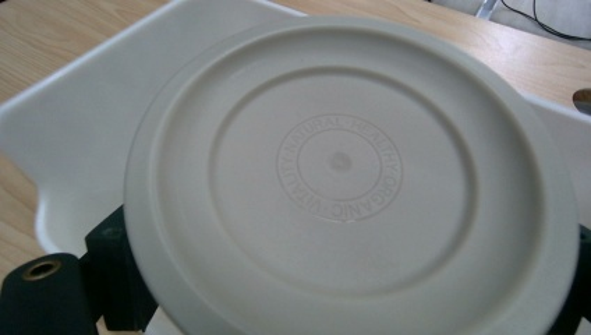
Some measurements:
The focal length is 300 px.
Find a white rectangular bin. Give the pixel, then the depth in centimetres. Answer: (75, 119), 13.1 cm
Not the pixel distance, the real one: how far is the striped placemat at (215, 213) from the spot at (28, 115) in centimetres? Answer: Not in frame
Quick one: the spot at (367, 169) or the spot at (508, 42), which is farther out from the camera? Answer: spot at (508, 42)
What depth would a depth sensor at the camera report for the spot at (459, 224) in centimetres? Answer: 7.0
